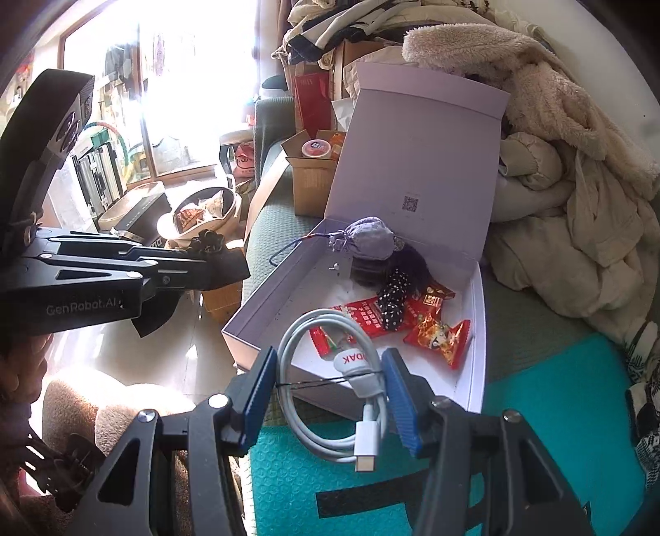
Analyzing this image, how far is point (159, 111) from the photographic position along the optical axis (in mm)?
1544

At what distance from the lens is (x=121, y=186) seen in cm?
159.1

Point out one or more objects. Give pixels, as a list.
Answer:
- coiled white cable (330, 371)

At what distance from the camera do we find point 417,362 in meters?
0.25

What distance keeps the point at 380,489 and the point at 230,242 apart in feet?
2.00

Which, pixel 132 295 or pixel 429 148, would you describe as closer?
pixel 132 295

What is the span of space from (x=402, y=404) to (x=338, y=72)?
0.73m

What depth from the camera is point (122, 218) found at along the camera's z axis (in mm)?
740

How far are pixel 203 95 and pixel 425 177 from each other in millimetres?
2283

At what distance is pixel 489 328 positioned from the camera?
0.931ft

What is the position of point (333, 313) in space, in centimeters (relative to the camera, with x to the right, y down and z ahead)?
(0.3, 1.5, 12.8)

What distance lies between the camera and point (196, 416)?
6.6 cm

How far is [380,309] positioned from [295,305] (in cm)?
10.2

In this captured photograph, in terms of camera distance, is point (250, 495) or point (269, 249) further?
point (269, 249)

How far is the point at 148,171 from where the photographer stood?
1.79m

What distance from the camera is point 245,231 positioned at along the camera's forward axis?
2.150 ft

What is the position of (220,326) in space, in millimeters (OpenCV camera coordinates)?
(-362, 143, 802)

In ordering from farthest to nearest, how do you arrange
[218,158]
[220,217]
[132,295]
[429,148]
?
[218,158] > [220,217] > [429,148] > [132,295]
